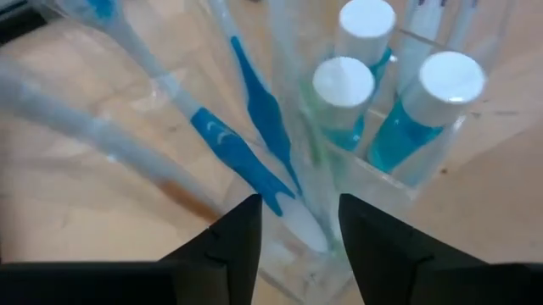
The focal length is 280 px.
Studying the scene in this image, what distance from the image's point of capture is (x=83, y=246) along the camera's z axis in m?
0.196

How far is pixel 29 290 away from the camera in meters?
0.037

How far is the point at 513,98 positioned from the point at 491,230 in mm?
94

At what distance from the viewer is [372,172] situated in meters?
0.183

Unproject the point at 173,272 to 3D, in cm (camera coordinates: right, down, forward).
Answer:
(-1.3, 1.6, 3.6)

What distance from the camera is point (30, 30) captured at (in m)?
0.270

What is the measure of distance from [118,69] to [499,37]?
0.310 meters

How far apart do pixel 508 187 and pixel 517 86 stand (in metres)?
0.075

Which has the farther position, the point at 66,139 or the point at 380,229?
the point at 66,139

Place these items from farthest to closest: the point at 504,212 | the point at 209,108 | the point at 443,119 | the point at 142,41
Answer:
the point at 142,41 > the point at 209,108 > the point at 504,212 > the point at 443,119

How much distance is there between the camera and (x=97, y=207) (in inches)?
8.03

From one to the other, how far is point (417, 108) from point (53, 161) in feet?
0.865

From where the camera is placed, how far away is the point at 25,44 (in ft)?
0.879

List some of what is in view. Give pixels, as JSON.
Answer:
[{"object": "blue-handled toothbrush", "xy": [254, 161]}]

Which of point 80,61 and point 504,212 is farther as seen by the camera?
point 80,61

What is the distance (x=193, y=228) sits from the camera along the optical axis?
0.624ft

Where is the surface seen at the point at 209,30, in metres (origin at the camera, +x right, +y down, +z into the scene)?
(-0.056, -0.110, 0.243)

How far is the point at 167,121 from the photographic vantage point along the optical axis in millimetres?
219
